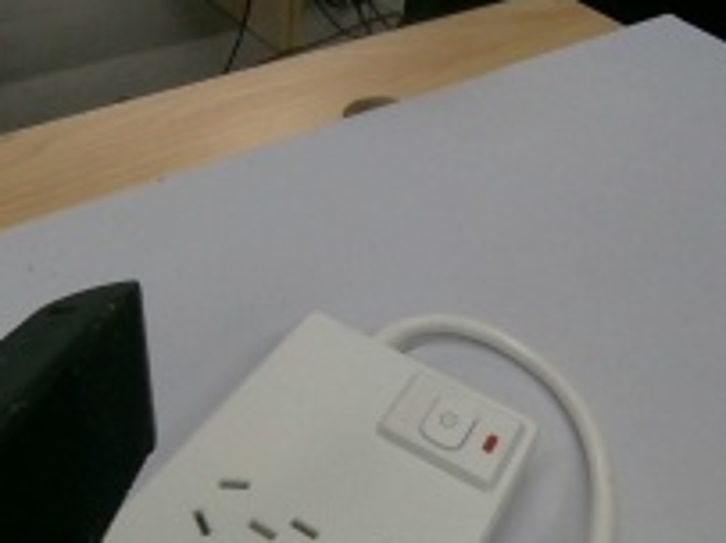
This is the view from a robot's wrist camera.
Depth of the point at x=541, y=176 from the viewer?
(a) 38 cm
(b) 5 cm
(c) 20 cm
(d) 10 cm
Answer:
(a)
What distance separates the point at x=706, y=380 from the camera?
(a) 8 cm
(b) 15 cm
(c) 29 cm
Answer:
(c)
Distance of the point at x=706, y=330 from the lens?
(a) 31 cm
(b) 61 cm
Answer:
(a)
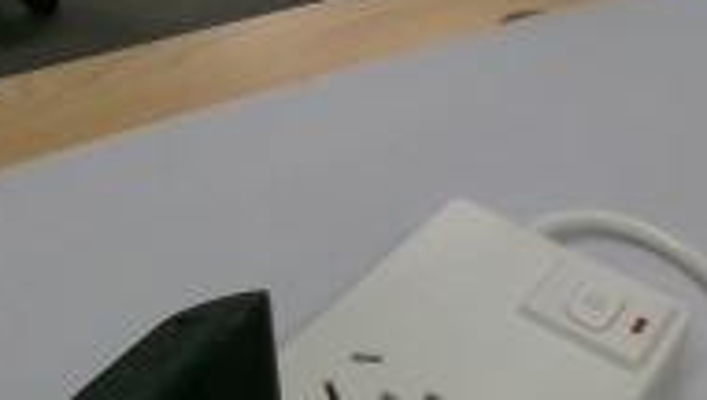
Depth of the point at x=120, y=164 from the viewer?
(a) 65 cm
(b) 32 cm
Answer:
(b)
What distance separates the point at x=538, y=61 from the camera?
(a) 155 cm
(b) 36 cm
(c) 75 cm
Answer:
(b)
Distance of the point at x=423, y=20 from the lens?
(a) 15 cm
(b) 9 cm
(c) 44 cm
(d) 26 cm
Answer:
(c)
